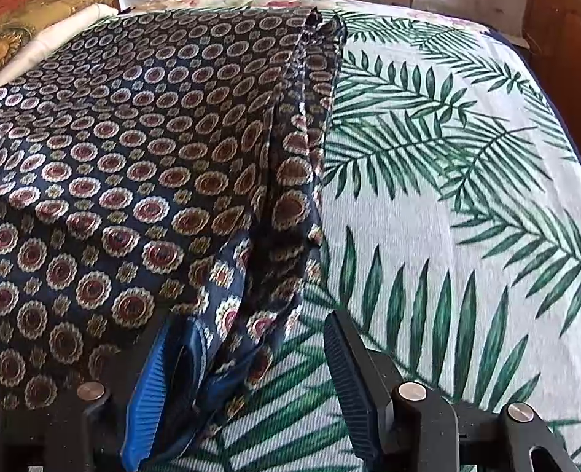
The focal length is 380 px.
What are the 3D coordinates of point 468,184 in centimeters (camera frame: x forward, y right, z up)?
(19.1, 9.7, 2.7)

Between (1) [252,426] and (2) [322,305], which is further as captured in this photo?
(2) [322,305]

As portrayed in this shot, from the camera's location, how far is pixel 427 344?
13.9 cm

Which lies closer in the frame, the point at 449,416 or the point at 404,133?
the point at 449,416

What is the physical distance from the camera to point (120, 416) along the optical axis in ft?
0.228

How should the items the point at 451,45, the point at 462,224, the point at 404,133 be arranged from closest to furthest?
the point at 462,224 → the point at 404,133 → the point at 451,45

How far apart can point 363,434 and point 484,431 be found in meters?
0.026

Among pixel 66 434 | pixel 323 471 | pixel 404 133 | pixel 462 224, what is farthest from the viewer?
pixel 404 133

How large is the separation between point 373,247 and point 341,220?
0.068 feet

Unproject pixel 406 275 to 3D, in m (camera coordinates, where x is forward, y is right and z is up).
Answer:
(0.159, 0.050, -0.017)

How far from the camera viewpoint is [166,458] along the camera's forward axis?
0.364 feet

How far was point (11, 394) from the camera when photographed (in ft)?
0.385

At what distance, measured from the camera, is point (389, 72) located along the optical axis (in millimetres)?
262

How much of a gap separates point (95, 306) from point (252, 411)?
0.249 ft

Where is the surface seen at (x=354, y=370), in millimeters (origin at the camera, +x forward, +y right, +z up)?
(85, 15, -31)

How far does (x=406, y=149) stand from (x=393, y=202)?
1.70 inches

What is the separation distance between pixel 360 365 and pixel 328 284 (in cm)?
7.4

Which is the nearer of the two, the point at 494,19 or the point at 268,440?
the point at 268,440

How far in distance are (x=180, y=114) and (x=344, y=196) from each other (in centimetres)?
12.2

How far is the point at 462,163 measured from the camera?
20.1 centimetres

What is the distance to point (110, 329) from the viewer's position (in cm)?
13.6

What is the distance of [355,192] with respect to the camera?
18.8 centimetres

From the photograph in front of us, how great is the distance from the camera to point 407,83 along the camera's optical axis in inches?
9.94
